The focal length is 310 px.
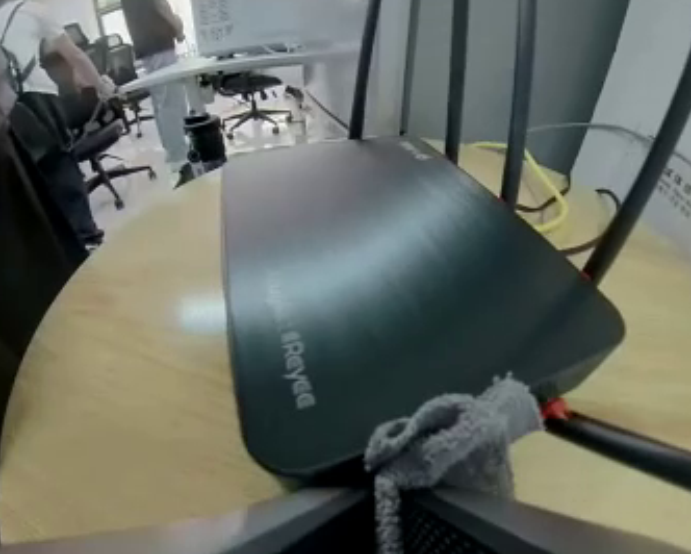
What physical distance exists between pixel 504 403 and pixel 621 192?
429 millimetres

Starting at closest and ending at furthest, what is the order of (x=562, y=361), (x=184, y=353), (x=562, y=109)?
(x=562, y=361) < (x=184, y=353) < (x=562, y=109)

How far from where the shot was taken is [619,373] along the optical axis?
0.453ft

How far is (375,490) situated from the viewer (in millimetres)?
88

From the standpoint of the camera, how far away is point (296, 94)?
3.132 meters

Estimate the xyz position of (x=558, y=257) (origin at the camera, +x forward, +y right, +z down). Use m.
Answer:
(0.144, 0.111, -0.014)

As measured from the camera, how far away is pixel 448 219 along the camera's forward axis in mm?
170

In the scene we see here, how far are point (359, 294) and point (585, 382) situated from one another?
5.38 inches

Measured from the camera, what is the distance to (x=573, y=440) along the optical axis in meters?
0.090

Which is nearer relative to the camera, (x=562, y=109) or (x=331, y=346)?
(x=331, y=346)

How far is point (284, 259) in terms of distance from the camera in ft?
0.485

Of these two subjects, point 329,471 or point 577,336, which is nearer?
point 329,471

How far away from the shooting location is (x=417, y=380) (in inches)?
3.83

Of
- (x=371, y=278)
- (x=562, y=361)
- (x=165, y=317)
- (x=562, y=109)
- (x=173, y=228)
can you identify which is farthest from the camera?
(x=562, y=109)

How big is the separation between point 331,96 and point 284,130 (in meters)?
2.546

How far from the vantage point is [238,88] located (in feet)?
9.175

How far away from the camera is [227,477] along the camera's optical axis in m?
0.107

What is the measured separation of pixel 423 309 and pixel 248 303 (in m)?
0.071

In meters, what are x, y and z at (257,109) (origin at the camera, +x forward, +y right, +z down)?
(3.034, -0.898, -1.686)

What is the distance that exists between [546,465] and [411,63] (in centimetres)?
49.0

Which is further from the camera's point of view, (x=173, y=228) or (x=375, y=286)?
(x=173, y=228)

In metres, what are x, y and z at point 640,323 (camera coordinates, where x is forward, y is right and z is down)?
(0.166, 0.209, 0.026)

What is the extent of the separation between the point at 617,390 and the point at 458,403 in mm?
118
